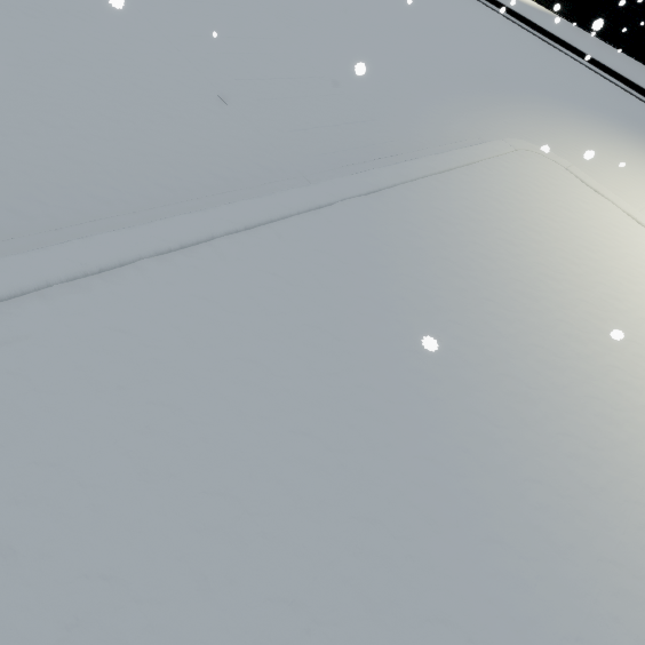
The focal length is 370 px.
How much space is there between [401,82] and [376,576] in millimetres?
8584

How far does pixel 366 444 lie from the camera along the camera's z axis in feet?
8.28

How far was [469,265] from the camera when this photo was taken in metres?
4.14

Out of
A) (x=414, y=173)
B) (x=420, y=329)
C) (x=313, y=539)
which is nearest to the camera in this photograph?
(x=313, y=539)

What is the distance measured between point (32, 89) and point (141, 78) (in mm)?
1326

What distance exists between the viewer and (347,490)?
231 cm

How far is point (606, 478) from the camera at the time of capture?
2992 millimetres

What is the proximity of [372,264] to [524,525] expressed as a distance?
243 cm

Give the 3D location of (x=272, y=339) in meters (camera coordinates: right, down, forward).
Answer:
(-0.39, 0.13, 2.79)

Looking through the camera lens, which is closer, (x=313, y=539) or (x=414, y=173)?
(x=313, y=539)

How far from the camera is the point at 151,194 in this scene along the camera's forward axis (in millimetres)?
3652

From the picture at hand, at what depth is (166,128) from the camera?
4.37m

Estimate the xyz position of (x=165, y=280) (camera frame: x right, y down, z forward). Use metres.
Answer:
(-1.22, -0.32, 2.79)

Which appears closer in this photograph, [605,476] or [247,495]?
[247,495]

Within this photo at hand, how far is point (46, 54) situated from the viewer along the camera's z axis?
4.55m

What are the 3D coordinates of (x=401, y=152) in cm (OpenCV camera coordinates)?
(123, -266, 586)

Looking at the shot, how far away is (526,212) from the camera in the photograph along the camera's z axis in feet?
17.5

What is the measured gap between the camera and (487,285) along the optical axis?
13.2 feet

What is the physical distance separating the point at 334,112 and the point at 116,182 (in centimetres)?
380

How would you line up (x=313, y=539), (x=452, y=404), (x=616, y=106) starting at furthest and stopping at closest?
(x=616, y=106) → (x=452, y=404) → (x=313, y=539)

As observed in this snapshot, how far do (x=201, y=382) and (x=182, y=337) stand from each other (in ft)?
1.23

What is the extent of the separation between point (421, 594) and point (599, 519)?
161 centimetres
